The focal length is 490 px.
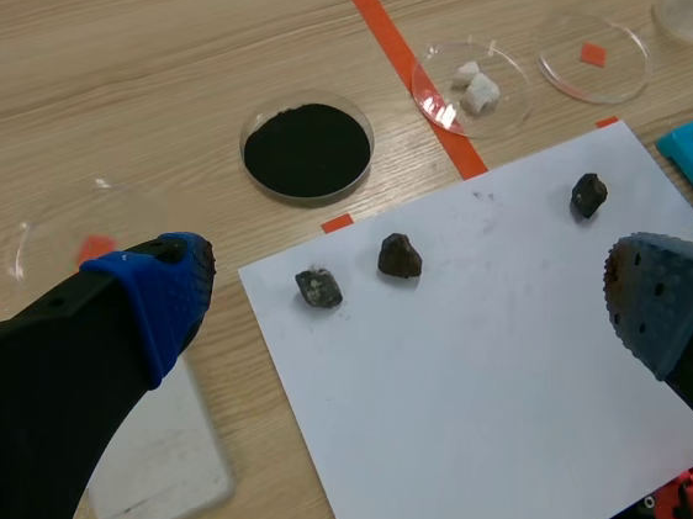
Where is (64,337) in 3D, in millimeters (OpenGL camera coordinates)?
(-41, -11, -72)

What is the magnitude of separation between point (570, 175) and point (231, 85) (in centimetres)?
25.1

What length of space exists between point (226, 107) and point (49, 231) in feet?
0.46

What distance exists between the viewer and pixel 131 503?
0.23 metres

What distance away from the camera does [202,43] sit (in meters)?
0.37

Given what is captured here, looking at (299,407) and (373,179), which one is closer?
(299,407)

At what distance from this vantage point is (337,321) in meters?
0.29

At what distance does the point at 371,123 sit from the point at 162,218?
156 mm

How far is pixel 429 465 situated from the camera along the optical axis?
0.835ft

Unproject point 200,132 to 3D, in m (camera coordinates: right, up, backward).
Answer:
(-0.101, 0.088, -0.340)

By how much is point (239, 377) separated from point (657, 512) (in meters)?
0.24

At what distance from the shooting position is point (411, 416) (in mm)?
265

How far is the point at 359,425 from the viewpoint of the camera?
0.861ft

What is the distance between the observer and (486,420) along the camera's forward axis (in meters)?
0.26

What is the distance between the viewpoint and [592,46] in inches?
15.07

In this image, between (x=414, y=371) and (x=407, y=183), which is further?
(x=407, y=183)

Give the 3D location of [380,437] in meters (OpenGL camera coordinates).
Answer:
(0.018, -0.096, -0.260)

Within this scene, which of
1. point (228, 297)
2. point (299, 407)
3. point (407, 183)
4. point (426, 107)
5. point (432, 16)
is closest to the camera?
point (299, 407)

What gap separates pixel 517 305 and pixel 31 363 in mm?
269

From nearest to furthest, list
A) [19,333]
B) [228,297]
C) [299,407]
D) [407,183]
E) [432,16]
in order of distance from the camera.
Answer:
[19,333] < [299,407] < [228,297] < [407,183] < [432,16]

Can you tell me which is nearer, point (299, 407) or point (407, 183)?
point (299, 407)

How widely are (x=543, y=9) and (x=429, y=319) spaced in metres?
0.29

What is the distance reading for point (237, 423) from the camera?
0.860 ft
